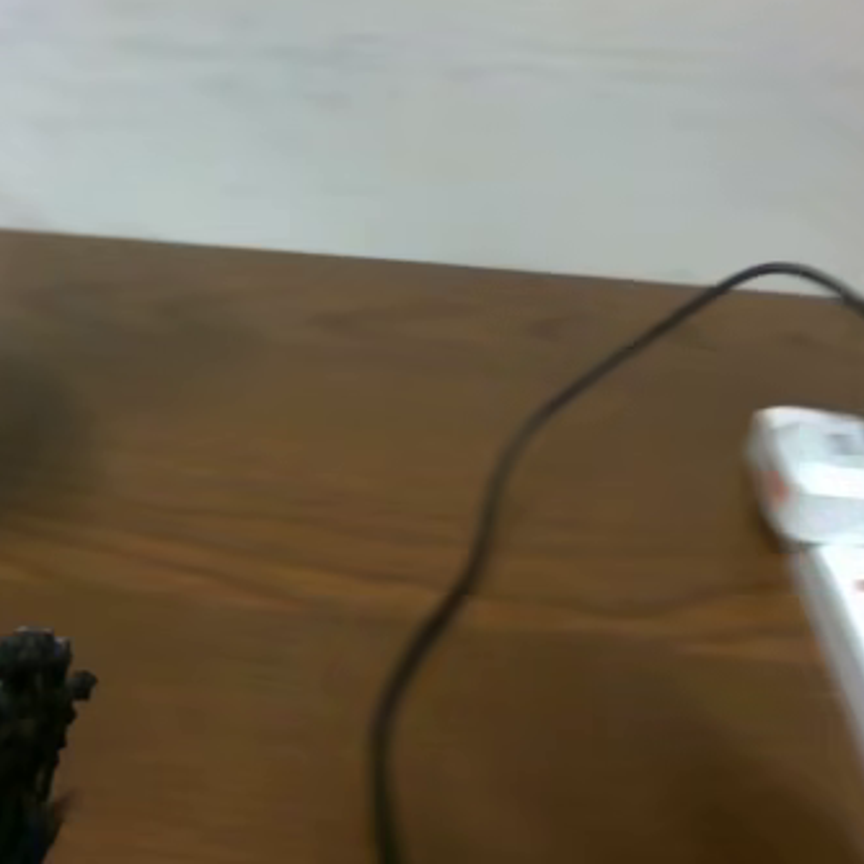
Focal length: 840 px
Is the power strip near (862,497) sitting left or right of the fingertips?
Right.
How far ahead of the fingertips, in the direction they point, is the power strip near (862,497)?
0.22 m.
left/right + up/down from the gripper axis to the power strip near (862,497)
0.16 m to the right, 0.11 m down.
